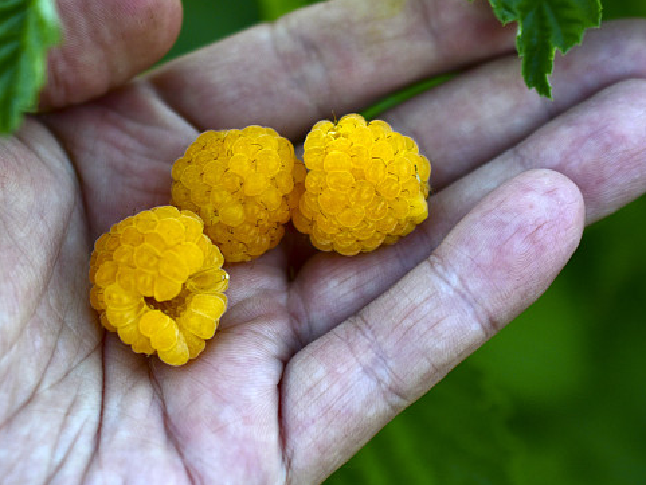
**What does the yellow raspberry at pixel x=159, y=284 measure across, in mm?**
17 mm

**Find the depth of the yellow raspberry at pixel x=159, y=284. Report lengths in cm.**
16 cm

